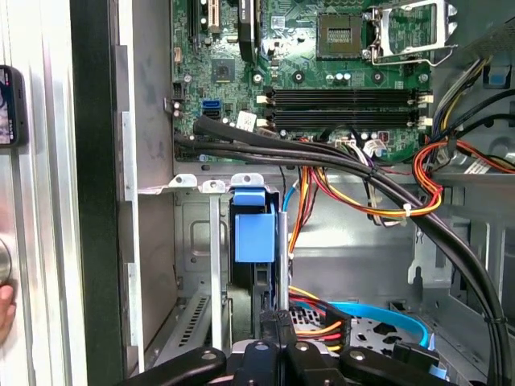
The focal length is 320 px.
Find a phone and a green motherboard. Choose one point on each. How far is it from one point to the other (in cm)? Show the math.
Phone: at (13, 110), depth ~ 31.1 cm
Green motherboard: at (298, 58), depth ~ 30.0 cm
Offset in the image plane ~ 28.3 cm
Depth offset = 31.1 - 30.0 = 1.1 cm
Straight-line distance = sqrt(offset in the image plane**2 + depth offset**2) = sqrt(28.3**2 + 1.1**2) = 28.3 cm
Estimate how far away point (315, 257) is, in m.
0.331
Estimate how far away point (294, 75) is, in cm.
29.9
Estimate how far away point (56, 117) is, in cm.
32.3
